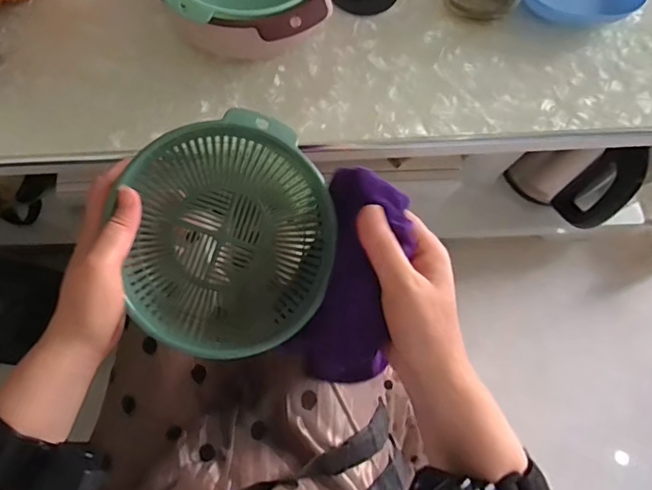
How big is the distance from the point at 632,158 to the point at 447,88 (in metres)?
0.323

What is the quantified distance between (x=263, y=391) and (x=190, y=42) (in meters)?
0.376

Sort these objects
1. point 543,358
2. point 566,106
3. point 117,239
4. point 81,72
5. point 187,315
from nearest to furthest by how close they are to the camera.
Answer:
1. point 117,239
2. point 187,315
3. point 81,72
4. point 566,106
5. point 543,358

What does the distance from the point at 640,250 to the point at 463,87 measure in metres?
0.648

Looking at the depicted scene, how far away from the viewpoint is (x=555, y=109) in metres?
0.527

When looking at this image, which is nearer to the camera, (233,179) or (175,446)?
(233,179)

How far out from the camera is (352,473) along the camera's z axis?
1.504 ft

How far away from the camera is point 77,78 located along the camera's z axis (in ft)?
1.542

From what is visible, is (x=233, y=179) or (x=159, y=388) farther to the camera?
(x=159, y=388)

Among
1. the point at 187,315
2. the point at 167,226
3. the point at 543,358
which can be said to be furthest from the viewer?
the point at 543,358

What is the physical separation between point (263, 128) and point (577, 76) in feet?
1.238

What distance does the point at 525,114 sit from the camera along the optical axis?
524 mm

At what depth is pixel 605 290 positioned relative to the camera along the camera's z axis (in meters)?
1.008

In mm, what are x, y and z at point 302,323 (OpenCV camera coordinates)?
(-19, 54, 349)

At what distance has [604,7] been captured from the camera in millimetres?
538

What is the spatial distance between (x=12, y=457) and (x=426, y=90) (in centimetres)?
48.4

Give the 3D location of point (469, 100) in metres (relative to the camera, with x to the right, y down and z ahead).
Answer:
(0.147, -0.154, 0.520)

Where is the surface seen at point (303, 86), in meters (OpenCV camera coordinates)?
(-0.026, -0.171, 0.504)

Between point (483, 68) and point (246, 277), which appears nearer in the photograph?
point (246, 277)

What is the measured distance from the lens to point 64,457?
0.291 m

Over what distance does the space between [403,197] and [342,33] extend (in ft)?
0.918

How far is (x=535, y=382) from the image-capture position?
899 mm

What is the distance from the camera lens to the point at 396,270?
0.320 meters
